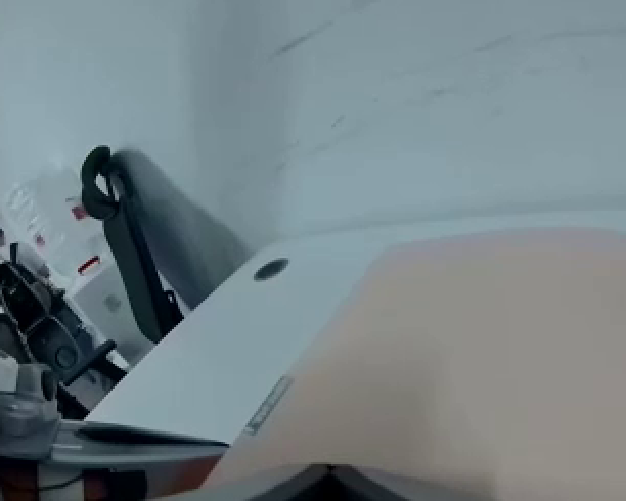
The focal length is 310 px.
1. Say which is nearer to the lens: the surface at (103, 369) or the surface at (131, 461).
the surface at (131, 461)
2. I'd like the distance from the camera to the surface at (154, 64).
23.6 in
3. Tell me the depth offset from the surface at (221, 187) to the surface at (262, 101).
-6.9 in
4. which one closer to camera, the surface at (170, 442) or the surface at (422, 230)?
the surface at (170, 442)
